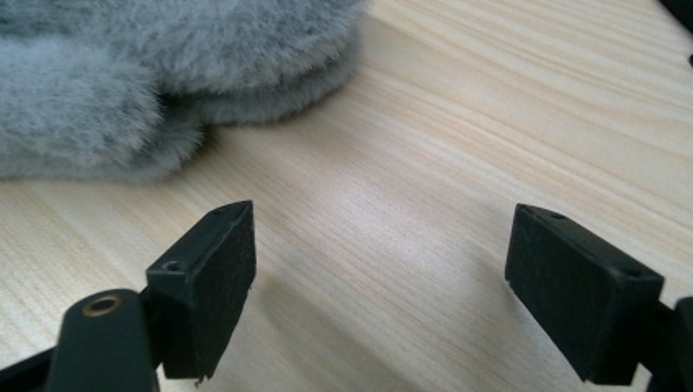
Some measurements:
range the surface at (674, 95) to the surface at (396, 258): 13.3cm.
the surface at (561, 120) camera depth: 13.8cm.
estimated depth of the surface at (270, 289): 11.1cm.
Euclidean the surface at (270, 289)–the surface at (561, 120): 12.6cm.
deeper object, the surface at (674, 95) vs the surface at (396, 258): The surface at (674, 95).
